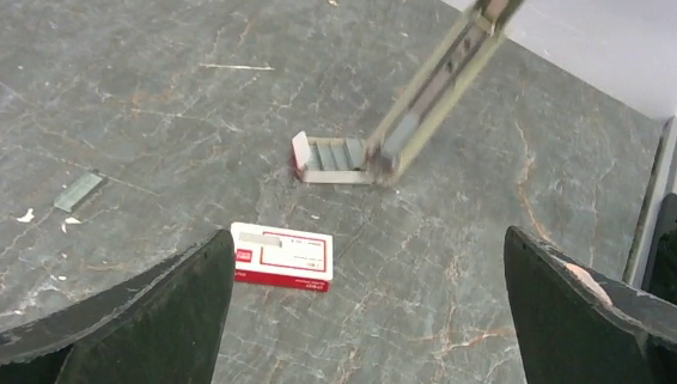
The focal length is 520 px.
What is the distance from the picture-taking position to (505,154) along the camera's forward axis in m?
0.504

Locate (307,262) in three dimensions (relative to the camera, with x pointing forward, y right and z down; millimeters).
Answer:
(339, -19, 45)

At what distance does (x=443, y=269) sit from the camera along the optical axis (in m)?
0.382

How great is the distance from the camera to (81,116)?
1.311 feet

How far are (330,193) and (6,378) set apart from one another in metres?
0.351

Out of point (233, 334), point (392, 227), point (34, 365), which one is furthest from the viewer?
point (392, 227)

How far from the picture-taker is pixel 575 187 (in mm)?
497

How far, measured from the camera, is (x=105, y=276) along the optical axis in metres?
0.316

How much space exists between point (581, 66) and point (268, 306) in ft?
1.935

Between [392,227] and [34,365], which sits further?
[392,227]

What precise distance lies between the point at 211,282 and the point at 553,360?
0.080 meters

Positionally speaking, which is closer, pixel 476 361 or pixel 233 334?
pixel 233 334

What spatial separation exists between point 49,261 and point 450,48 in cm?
27.7

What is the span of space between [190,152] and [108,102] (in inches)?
3.22

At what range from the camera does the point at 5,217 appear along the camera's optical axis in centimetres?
32.7

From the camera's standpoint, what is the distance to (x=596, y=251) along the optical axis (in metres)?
0.438

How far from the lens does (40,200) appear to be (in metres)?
0.340

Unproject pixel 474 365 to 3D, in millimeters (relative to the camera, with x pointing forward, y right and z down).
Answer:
(332, 88, 112)

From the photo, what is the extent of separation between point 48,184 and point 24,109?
0.258 ft

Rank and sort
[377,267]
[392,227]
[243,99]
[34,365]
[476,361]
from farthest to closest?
[243,99], [392,227], [377,267], [476,361], [34,365]

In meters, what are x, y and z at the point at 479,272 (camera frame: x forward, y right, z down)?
(0.389, 0.107, 0.061)

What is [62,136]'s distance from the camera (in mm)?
381
